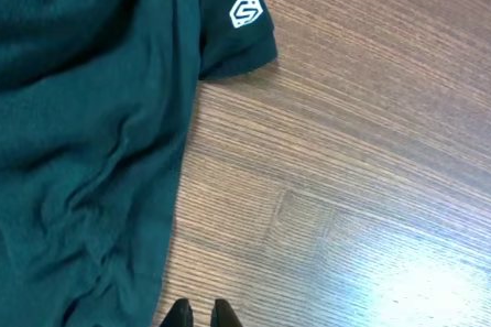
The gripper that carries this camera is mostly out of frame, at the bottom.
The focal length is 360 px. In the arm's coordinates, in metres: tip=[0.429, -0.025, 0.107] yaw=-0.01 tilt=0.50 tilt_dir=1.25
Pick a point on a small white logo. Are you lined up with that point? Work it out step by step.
Small white logo: pixel (247, 9)
Spot straight below the gripper: (170, 252)
Gap right in the image ≈ 0.039 m
Gap up in the image ≈ 0.136 m
Image right, in the arm's axes = (cos(yaw), sin(yaw)) = (cos(-0.01), sin(-0.01)) = (1.000, -0.010)
Image up, in the arm's axes = (-sin(yaw), cos(yaw)) = (0.010, 1.000)
Move = gap right × image right + gap up × image up = 0.039 × (1.000, -0.010) + 0.136 × (0.010, 1.000) = (0.040, 0.136) m
Goal = tip + move = (0.429, -0.025) + (0.040, 0.136) = (0.469, 0.111) m
Length of the move = √(0.040² + 0.136²) = 0.142 m
Lined up (within 0.02 m)? 0.142 ≥ 0.02, so no
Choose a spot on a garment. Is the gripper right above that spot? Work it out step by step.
Garment: pixel (24, 86)
Spot straight below the gripper: (170, 252)
Gap right in the image ≈ -0.064 m
Gap up in the image ≈ 0.074 m
Image right, in the arm's axes = (cos(yaw), sin(yaw)) = (cos(-0.01), sin(-0.01)) = (1.000, -0.010)
Image up, in the arm's axes = (-sin(yaw), cos(yaw)) = (0.010, 1.000)
Move = gap right × image right + gap up × image up = -0.064 × (1.000, -0.010) + 0.074 × (0.010, 1.000) = (-0.063, 0.075) m
Goal = tip + move = (0.429, -0.025) + (-0.063, 0.075) = (0.366, 0.050) m
Length of the move = √((-0.063)² + 0.075²) = 0.098 m
Lined up (within 0.02 m)? 0.098 ≥ 0.02, so no
